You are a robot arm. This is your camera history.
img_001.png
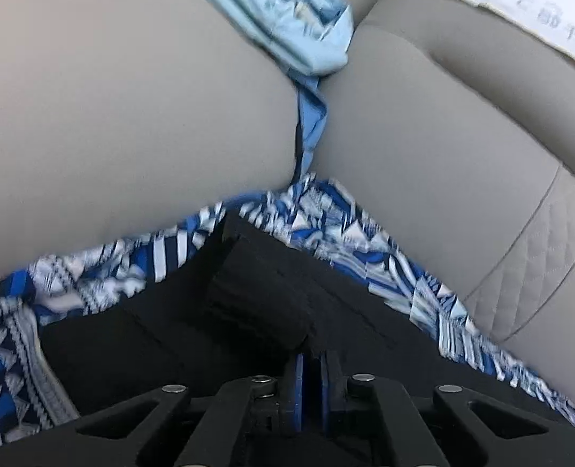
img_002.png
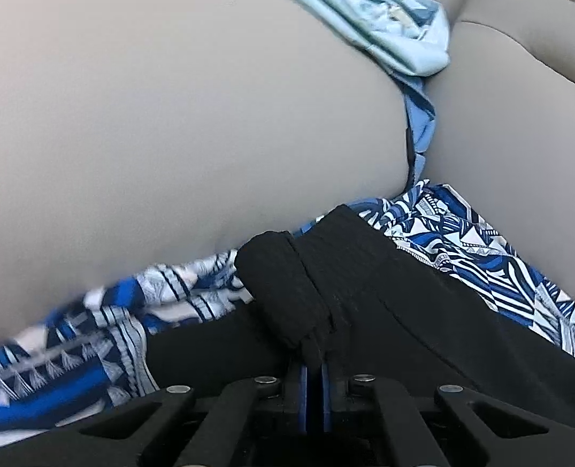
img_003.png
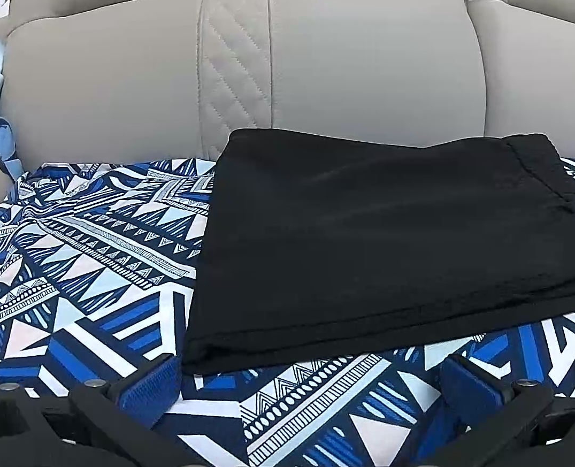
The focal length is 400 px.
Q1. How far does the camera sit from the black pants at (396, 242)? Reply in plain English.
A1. About 19.0 cm from the camera.

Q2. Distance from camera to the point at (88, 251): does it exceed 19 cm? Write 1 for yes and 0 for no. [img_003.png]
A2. 1

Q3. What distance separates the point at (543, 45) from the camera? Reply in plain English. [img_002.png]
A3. It's 38.4 cm away.

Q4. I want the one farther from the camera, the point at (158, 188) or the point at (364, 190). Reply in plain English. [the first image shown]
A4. The point at (364, 190).

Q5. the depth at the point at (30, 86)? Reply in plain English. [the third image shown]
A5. Roughly 42.8 cm from the viewpoint.

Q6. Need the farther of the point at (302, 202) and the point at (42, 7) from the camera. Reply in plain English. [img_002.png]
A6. Farther: the point at (302, 202)

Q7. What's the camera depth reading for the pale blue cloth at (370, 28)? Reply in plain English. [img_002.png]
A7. About 36.5 cm from the camera.

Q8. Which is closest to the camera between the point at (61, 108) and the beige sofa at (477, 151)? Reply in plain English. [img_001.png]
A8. That's the point at (61, 108).

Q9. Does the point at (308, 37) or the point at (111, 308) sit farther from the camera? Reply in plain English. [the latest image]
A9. The point at (308, 37) is the farther one.

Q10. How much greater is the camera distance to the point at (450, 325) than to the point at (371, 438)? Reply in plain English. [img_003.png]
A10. Close to 3.3 cm.

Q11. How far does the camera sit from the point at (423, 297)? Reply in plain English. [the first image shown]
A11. That's 41.3 cm.

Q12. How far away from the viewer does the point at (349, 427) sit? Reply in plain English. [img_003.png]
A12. Close to 12.7 cm.

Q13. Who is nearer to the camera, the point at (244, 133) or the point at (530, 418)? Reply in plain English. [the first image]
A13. The point at (530, 418) is closer.

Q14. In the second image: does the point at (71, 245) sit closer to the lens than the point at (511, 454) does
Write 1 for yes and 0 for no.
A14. 0

